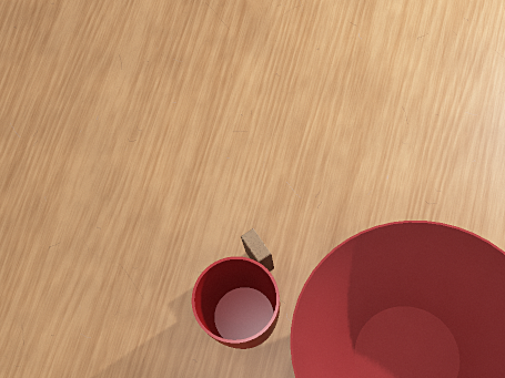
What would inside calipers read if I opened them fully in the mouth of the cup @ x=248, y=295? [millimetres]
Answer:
65
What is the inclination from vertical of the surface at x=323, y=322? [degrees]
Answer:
34
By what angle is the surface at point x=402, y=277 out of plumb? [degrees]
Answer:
36
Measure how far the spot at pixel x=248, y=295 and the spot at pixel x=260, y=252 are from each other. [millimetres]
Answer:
56
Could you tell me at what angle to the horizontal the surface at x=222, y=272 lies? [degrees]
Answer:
87
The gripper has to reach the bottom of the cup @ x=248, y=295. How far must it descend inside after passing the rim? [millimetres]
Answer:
75
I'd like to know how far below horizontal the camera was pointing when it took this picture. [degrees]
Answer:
68
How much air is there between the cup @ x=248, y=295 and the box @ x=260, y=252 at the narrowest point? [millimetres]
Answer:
7
